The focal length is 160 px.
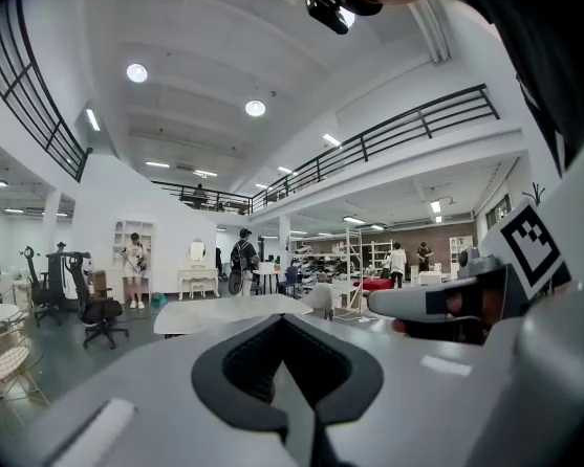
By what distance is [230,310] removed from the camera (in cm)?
107.0

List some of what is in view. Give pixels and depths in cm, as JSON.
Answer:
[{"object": "table", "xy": [224, 310], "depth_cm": 106.7}]

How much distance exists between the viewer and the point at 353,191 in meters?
2.662

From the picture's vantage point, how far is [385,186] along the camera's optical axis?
241.6 cm

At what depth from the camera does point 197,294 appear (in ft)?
11.217

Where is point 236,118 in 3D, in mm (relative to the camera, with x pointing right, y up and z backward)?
(-1628, 3509, -4042)

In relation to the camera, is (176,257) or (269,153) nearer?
(176,257)

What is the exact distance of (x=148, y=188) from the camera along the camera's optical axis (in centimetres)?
279.3

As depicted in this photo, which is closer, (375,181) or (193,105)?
(375,181)

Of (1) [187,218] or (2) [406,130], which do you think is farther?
(1) [187,218]

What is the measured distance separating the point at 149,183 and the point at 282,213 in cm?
344.1

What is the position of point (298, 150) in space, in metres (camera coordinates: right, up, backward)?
(0.250, 2.970, -5.290)

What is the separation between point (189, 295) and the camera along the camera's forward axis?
3.259m

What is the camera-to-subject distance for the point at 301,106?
12.383ft

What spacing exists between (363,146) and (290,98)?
2.452m

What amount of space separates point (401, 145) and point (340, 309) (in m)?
3.345

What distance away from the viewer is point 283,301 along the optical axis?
1385mm

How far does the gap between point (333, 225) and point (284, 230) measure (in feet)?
6.478
